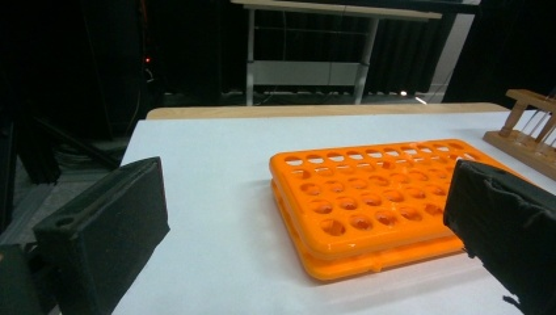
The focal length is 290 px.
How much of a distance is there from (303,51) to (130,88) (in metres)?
1.264

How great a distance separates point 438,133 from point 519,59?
3.478 feet

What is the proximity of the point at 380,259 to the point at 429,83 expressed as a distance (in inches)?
110.13

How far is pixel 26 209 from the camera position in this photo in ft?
3.623

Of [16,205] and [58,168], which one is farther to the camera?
[58,168]

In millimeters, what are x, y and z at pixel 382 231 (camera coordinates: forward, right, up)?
(206, 76, -53)

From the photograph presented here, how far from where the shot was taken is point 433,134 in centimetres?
46.9

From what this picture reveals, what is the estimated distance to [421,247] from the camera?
0.228m

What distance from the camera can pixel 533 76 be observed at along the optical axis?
111.1 centimetres

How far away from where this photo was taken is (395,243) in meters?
0.208

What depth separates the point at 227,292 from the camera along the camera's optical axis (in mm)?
209

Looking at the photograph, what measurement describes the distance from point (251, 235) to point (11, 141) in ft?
4.198

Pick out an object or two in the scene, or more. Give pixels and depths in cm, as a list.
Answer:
- wooden rack (523, 138): 44.6 cm
- orange rack (380, 202): 23.6 cm

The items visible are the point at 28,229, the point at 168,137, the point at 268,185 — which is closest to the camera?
the point at 268,185

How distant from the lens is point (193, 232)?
25.4cm

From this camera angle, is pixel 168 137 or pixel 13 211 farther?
pixel 13 211

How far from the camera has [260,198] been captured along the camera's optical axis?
302 mm

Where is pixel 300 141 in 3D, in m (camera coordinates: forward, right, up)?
(0.415, 0.033, 0.025)
